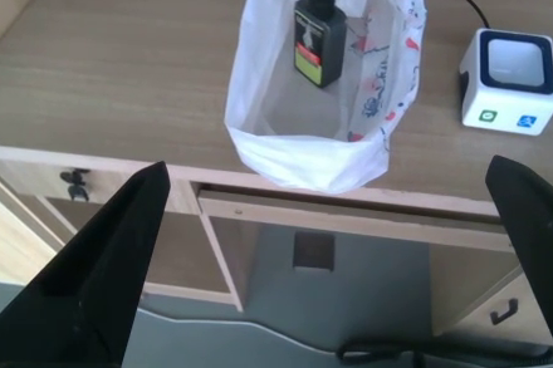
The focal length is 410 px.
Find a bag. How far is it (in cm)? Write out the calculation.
Position in the image: (307, 163)
Endpoints: (235, 55), (417, 83)
Size in the image = √((417 - 235)² + (83 - 55)²) = 184 px
Actual size ≈ 18.3 cm
Depth = focal length × actual size / size in the image = 410 × 18.3 / 184 = 40.8 cm
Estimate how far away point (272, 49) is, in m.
0.443
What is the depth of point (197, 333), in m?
1.036
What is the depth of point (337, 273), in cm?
110.8
